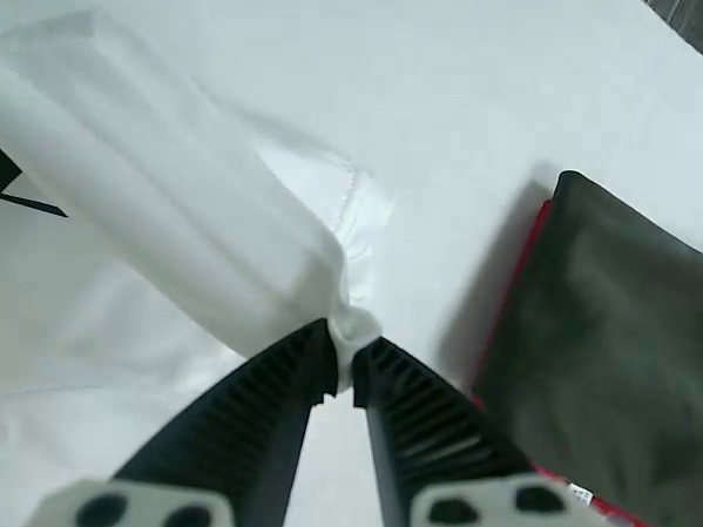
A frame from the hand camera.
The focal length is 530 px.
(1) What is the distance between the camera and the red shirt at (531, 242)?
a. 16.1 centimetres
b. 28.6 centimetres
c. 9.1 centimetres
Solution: b. 28.6 centimetres
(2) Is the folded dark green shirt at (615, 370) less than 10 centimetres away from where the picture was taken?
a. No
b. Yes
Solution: a. No
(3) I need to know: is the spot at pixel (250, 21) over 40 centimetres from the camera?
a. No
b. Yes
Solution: a. No
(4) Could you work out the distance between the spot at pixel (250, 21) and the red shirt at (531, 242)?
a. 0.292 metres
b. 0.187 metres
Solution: b. 0.187 metres
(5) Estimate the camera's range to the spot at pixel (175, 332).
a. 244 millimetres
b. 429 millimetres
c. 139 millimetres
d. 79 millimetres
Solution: a. 244 millimetres
